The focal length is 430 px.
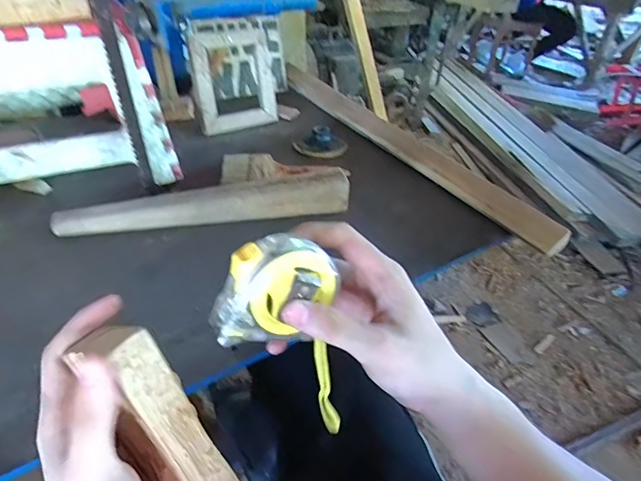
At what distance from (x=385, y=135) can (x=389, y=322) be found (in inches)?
20.35

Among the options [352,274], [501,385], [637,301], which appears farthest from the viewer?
[637,301]

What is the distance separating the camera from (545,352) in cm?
134.0

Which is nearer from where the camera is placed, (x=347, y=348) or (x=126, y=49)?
(x=347, y=348)

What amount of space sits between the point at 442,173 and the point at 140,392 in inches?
21.00

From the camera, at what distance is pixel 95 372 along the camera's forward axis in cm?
19.8

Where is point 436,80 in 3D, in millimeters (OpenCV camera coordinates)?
(677, -930, 2487)

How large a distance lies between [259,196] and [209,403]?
714 millimetres

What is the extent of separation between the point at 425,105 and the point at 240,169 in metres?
2.176

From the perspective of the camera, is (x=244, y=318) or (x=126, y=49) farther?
(x=126, y=49)

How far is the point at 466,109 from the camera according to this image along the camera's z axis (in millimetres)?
2479

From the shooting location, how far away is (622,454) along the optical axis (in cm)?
108.2

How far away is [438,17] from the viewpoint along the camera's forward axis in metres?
2.174

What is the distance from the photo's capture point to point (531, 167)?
1931 millimetres

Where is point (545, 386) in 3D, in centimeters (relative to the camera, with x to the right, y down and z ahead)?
(65.2, 42.2, 123.5)

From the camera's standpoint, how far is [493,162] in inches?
81.43

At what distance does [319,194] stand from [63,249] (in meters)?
0.314

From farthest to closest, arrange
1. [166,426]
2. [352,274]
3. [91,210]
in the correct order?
1. [91,210]
2. [352,274]
3. [166,426]

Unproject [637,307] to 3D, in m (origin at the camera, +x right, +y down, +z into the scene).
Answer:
(1.105, 0.232, 1.485)

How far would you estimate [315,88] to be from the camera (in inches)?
35.06

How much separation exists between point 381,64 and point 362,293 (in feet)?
7.055

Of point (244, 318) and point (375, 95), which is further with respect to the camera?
point (375, 95)

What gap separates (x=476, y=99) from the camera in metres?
2.611
